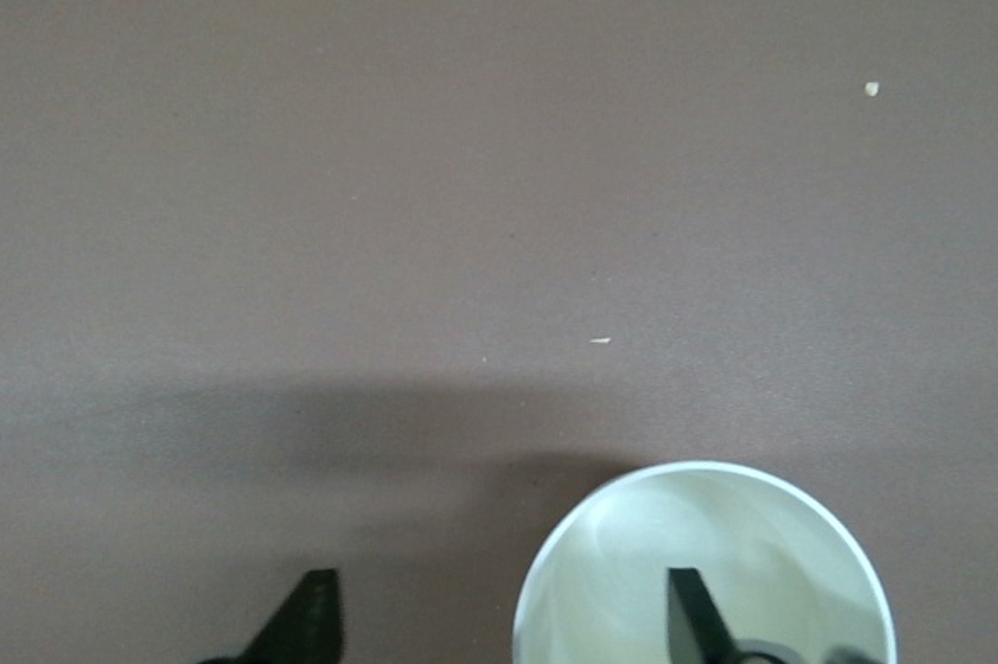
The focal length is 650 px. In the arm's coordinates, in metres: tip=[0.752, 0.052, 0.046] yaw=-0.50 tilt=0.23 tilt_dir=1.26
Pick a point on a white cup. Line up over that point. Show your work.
White cup: pixel (793, 582)
Going straight down, the gripper lands at: (515, 548)
Gap right in the image ≈ 0.082 m
Gap up in the image ≈ -0.006 m
Image right, in the arm's axes = (cos(yaw), sin(yaw)) = (cos(-0.50), sin(-0.50)) = (0.878, -0.479)
Image up, in the arm's axes = (-sin(yaw), cos(yaw)) = (0.479, 0.878)
Move = gap right × image right + gap up × image up = 0.082 × (0.878, -0.479) + (-0.006) × (0.479, 0.878) = (0.069, -0.045) m
New position = tip + move = (0.752, 0.052) + (0.069, -0.045) = (0.821, 0.007) m
Distance to move = √(0.069² + (-0.045)²) = 0.082 m
Lined up to begin with (within 0.02 m)? 0.082 ≥ 0.02, so no
